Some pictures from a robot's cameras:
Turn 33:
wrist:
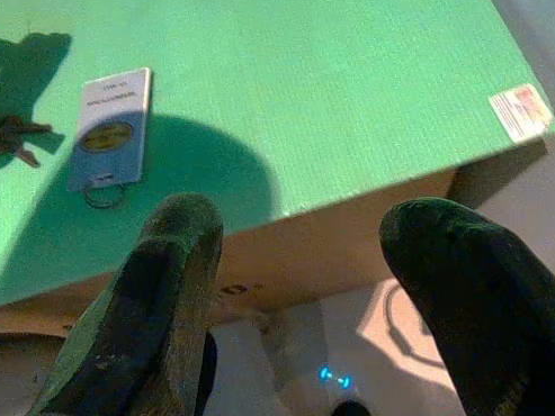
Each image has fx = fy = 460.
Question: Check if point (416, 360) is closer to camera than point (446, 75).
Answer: Nope.

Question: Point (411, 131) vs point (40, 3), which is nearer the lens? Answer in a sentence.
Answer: Point (411, 131) is closest.

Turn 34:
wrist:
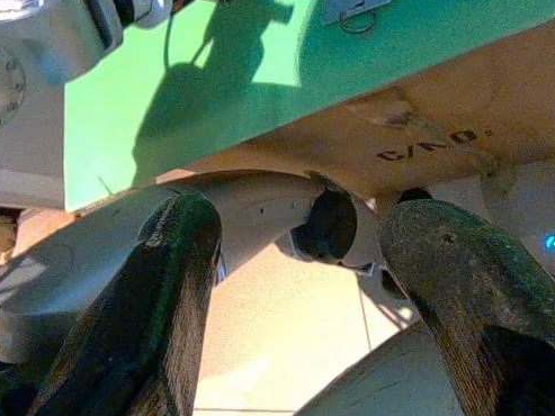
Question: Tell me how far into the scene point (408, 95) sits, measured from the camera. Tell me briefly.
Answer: 287 millimetres from the camera.

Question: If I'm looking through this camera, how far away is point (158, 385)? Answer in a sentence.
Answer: It's 61 millimetres away.

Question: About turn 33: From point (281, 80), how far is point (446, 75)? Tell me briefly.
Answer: Looks like 90 millimetres.

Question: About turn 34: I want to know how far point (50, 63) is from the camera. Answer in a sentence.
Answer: It's 234 millimetres away.

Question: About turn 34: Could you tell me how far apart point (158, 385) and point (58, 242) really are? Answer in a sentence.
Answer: I get 260 millimetres.

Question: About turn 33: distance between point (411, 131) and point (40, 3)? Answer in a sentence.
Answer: I get 294 millimetres.

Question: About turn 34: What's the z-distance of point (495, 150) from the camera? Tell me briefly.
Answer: Around 511 millimetres.

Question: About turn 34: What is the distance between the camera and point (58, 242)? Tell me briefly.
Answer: Looks like 289 millimetres.

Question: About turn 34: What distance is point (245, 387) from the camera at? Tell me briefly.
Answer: Roughly 894 millimetres from the viewpoint.

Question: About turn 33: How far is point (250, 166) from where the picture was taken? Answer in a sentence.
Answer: That's 244 millimetres.

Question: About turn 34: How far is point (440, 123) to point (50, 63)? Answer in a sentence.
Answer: The distance is about 289 millimetres.

